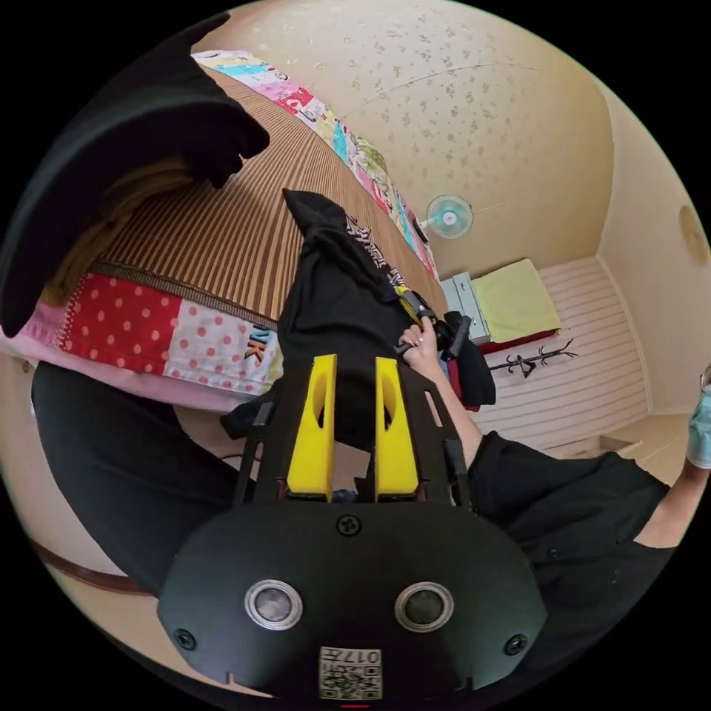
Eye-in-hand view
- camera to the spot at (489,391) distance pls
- 0.765 meters
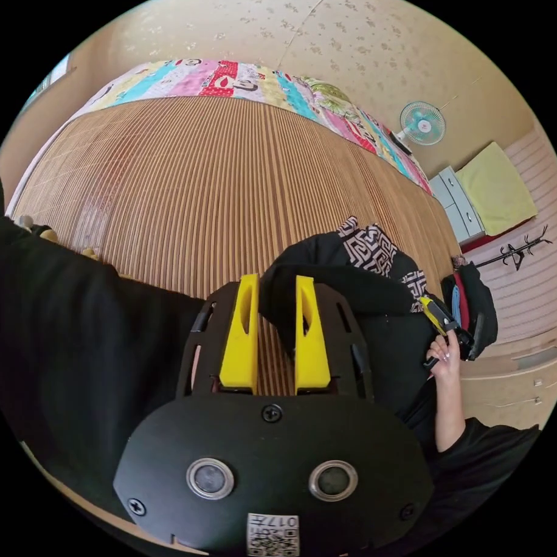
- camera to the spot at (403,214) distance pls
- 0.512 meters
